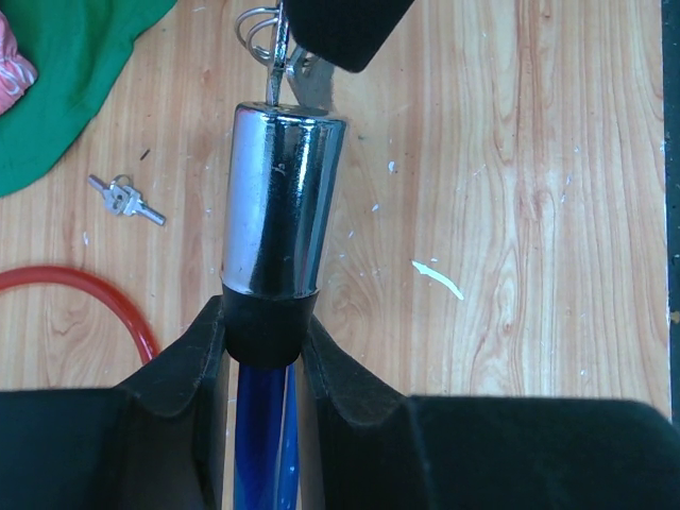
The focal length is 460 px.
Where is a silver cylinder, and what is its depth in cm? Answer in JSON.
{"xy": [288, 137], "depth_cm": 8.8}
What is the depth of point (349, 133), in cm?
28.2
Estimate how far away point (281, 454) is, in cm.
12.4
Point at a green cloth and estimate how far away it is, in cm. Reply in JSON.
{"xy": [74, 36], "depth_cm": 33.2}
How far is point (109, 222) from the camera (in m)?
0.33
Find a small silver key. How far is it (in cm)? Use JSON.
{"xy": [124, 202], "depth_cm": 32.0}
